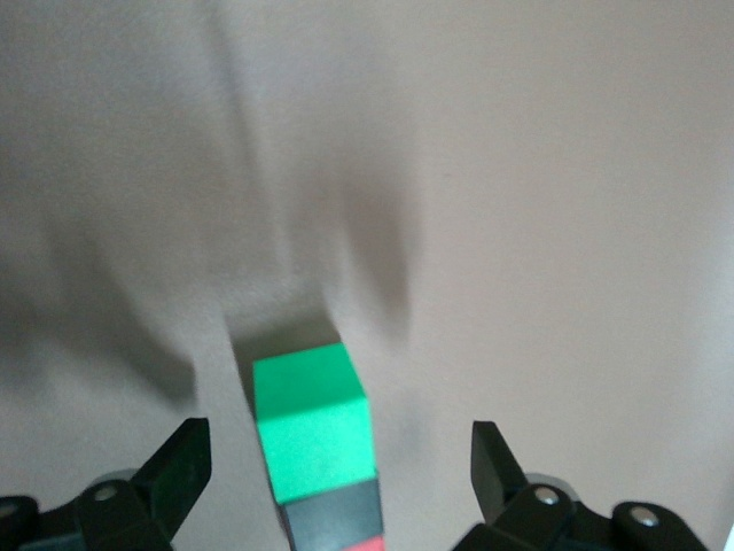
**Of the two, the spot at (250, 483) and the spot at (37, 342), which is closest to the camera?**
the spot at (37, 342)

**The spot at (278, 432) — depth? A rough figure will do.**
5 inches

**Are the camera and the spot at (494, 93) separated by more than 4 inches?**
yep

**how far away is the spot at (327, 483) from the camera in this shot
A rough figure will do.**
6 inches

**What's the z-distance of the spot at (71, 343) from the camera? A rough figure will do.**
5 inches

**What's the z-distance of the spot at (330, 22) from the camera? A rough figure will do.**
5 inches

